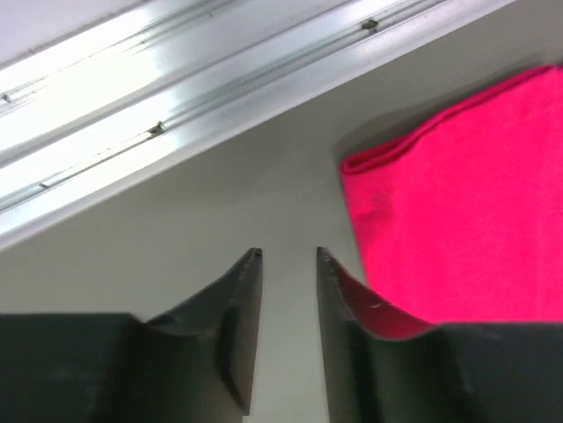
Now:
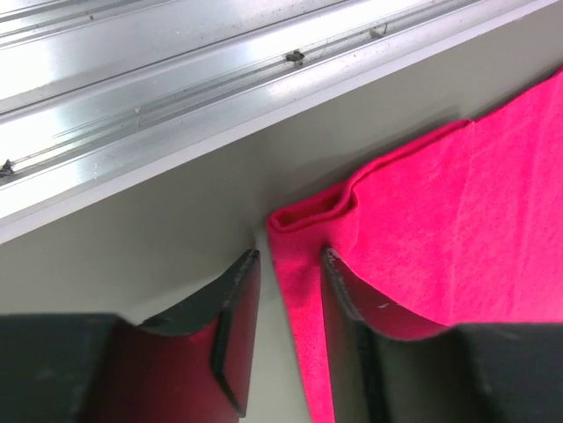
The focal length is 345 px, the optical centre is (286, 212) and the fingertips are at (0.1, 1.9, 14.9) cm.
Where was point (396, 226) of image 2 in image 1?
[469, 176]
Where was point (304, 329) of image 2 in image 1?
[374, 264]
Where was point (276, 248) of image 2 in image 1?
[347, 189]
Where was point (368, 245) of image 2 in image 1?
[438, 193]
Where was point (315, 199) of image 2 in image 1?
[384, 147]
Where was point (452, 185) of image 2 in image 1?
[533, 135]
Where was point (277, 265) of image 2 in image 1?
[349, 205]
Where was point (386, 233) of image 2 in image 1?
[458, 183]
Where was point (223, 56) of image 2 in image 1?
[308, 31]
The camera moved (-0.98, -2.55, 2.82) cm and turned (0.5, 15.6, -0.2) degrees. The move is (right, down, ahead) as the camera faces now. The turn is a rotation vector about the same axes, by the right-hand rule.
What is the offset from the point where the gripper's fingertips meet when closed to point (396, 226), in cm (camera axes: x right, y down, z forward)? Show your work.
Same point in image 1: (469, 176)
Lens distortion: small
Without the rotation = (469, 176) rotated by (-0.5, -15.6, 0.2) degrees = (362, 183)
Disparity in y = 183 − 226 = -43 px
Pixels from centre = 183 − 212 = -29 px
Depth = (focal length × move down − pixels from centre × move ahead) ÷ disparity = (345 × (-2.55) − (-29) × 2.82) ÷ (-43) = (-879.75 − (-81.78)) ÷ (-43) = -797.97 ÷ (-43) = 18.6 cm
Right of the camera = (x − centre x) × depth ÷ focal length = (396 − 286) × 18.6 ÷ 345 = 5.9 cm
Down from the camera = (y − centre y) × depth ÷ focal length = (226 − 212) × 18.6 ÷ 345 = 0.8 cm
Offset = (right, down, depth) − fingertips = (5.9, 0.8, 18.6) − (0.1, 1.9, 14.9) = (5.8, -1.1, 3.7) cm
If I closed now, would that point be between the fingertips? no
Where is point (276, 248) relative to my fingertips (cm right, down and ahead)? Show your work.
Same point in image 1: (347, 189)
Lens distortion: small
Without the rotation = (347, 189) rotated by (-0.5, -15.6, 0.2) degrees = (252, 192)
Disparity in y = 192 − 248 = -56 px
Pixels from centre = 192 − 212 = -20 px
Depth = (focal length × move down − pixels from centre × move ahead) ÷ disparity = (345 × (-2.55) − (-20) × 2.82) ÷ (-56) = (-879.75 − (-56.4)) ÷ (-56) = -823.35 ÷ (-56) = 14.7 cm
Right of the camera = (x − centre x) × depth ÷ focal length = (276 − 286) × 14.7 ÷ 345 = -0.4 cm
Down from the camera = (y − centre y) × depth ÷ focal length = (248 − 212) × 14.7 ÷ 345 = 1.5 cm
Offset = (right, down, depth) − fingertips = (-0.4, 1.5, 14.7) − (0.1, 1.9, 14.9) = (-0.5, -0.4, -0.2) cm
If I closed now, would that point be between the fingertips? yes
